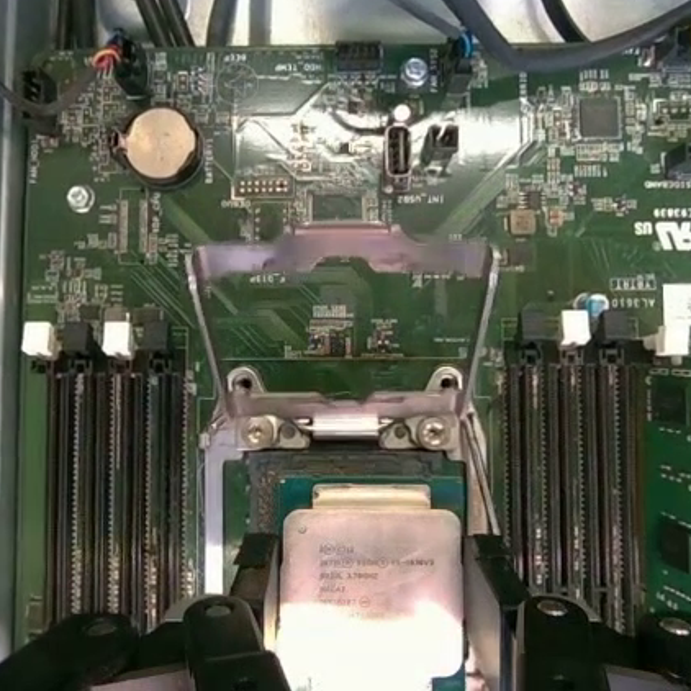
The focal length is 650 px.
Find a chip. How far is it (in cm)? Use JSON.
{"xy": [600, 112], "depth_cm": 18.2}
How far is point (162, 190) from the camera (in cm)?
18.2
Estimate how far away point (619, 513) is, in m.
0.170
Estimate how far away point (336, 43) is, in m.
0.182
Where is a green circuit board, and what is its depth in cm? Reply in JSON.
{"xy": [555, 176], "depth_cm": 18.1}
